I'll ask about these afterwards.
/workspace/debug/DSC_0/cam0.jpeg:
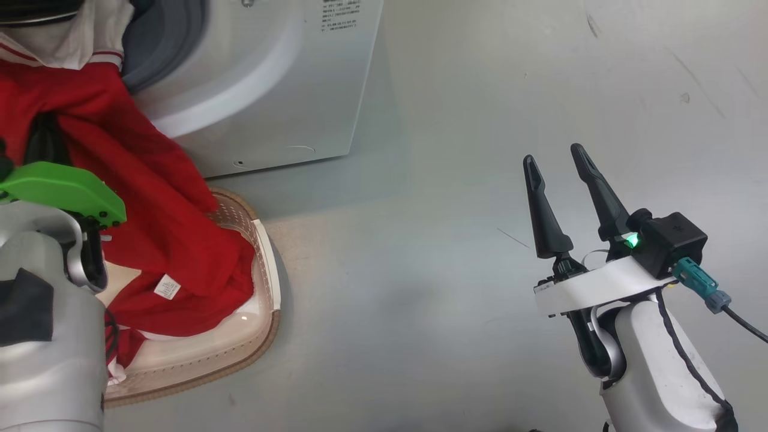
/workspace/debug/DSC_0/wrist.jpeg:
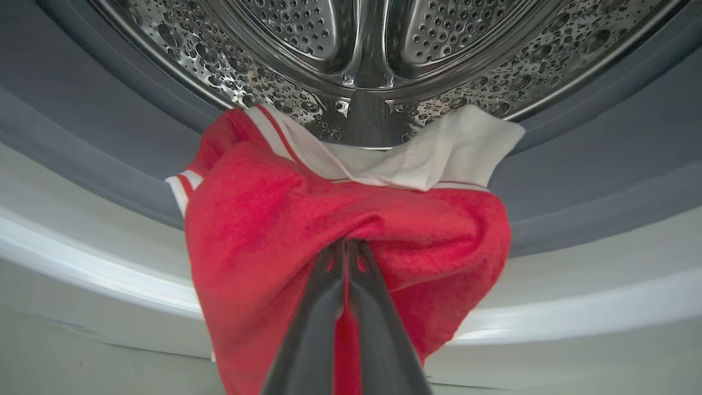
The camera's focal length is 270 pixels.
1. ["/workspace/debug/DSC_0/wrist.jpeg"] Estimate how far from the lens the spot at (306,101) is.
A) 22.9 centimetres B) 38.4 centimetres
B) 38.4 centimetres
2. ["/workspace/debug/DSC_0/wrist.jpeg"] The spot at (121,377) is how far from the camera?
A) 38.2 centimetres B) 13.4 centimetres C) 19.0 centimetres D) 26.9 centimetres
D) 26.9 centimetres
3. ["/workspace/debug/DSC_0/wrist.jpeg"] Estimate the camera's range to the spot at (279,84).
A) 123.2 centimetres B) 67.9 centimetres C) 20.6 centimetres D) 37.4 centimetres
D) 37.4 centimetres
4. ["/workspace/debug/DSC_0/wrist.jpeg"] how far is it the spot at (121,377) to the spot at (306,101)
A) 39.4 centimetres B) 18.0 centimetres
A) 39.4 centimetres
